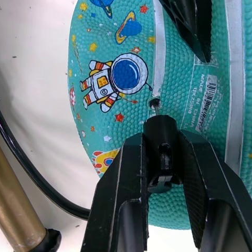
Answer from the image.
**Which one is more in the foreground, pixel column 34, row 173 or pixel column 137, row 134?**
pixel column 137, row 134

**How far apart are pixel column 34, row 173 and pixel column 226, row 168 in real space, point to point, in inches? Roughly is fine.**
7

**Based on this photo, what's the distance between pixel column 119, row 35 and pixel column 152, row 135, in inches? Roughly is fine.**
2

**Say the depth of pixel column 119, row 35. [inches] Roughly is fine.**
4

**Tell me the depth offset from pixel column 211, row 162 to pixel column 152, row 135. [inches] Roughly is fine.**
1

**What's the camera depth reading for pixel column 226, row 168, in inches? Roughly is fine.**
3

**What's the range from the camera to pixel column 100, row 103, in inches? Roughly is fine.**
5

